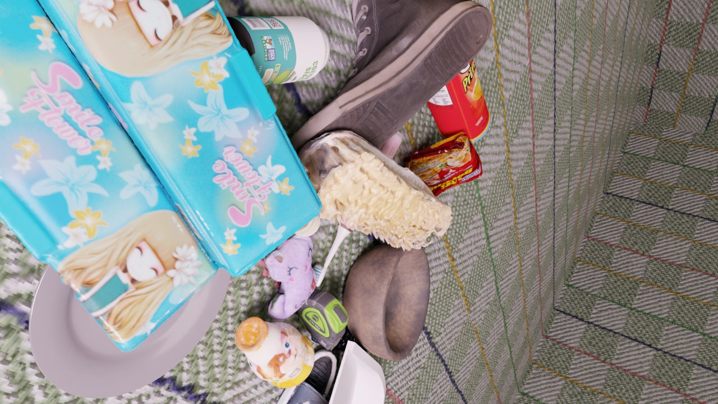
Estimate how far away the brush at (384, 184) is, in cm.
57.0
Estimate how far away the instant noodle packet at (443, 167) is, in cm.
76.6
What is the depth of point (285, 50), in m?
0.401
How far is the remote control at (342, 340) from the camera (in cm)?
72.4
